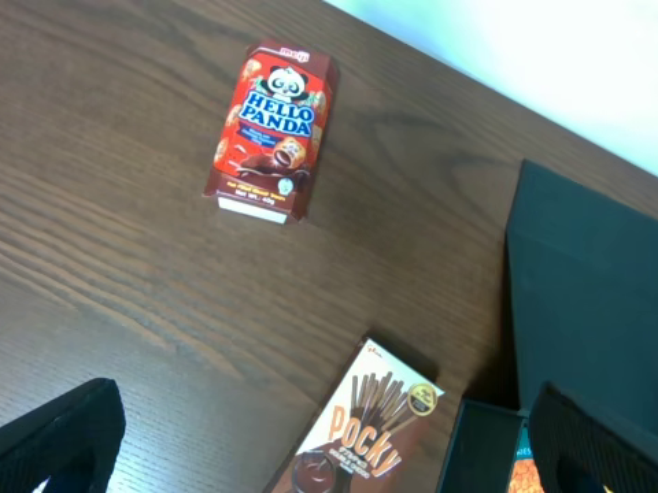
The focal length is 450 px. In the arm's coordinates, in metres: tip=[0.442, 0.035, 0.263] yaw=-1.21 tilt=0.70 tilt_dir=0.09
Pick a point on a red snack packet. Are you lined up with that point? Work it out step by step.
Red snack packet: at (262, 173)
Going straight down, the gripper lands at: (244, 360)
Error right in the image ≈ 0.004 m
Error up in the image ≈ 0.142 m
Image right, in the arm's axes = (cos(yaw), sin(yaw)) = (cos(-1.21), sin(-1.21)) = (0.353, -0.936)
Image up, in the arm's axes = (-sin(yaw), cos(yaw)) = (0.936, 0.353)
Move = error right · image right + error up · image up = 0.004 · (0.353, -0.936) + 0.142 · (0.936, 0.353) = (0.134, 0.046) m
Goal = tip + move = (0.442, 0.035) + (0.134, 0.046) = (0.576, 0.081) m
Distance to move = √(0.134² + 0.046²) = 0.142 m
Lined up (within 0.02 m)? 0.142 ≥ 0.02, so no
